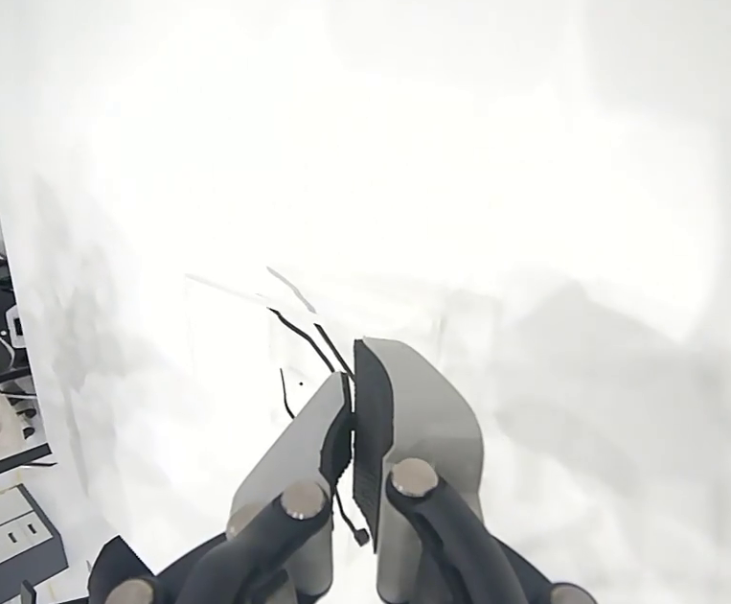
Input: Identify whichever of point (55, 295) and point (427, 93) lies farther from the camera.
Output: Looks like point (55, 295).
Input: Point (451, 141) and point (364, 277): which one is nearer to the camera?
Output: The closer one is point (451, 141).
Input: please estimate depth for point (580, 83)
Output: It's 4.8 in away.
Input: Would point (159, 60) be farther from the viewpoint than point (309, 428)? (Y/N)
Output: Y
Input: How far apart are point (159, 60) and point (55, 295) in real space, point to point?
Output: Approximately 10.3 in.
